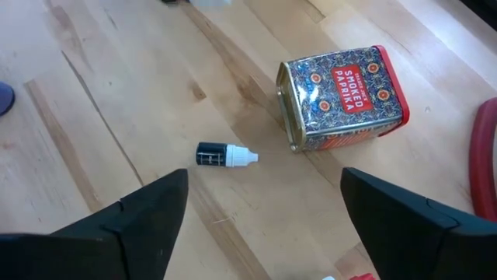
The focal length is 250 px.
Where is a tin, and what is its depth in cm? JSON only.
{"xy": [346, 98], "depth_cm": 18.2}
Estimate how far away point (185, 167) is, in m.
0.21
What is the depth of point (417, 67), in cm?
23.9
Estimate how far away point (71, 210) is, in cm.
20.1
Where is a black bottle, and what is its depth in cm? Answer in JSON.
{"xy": [221, 155], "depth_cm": 19.7}
